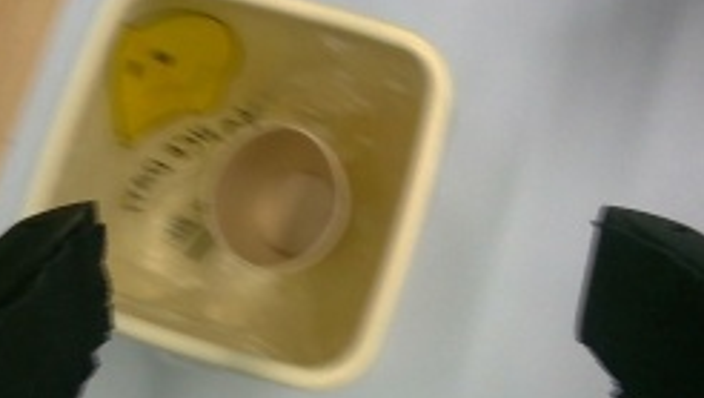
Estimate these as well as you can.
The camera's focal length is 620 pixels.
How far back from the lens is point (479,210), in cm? 40.7 cm
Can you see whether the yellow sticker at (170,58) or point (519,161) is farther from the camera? point (519,161)
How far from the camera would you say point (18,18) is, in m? 0.451 m
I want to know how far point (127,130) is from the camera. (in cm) 31.6 cm
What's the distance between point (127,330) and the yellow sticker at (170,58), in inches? 5.4 in
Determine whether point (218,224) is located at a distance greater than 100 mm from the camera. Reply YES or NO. YES
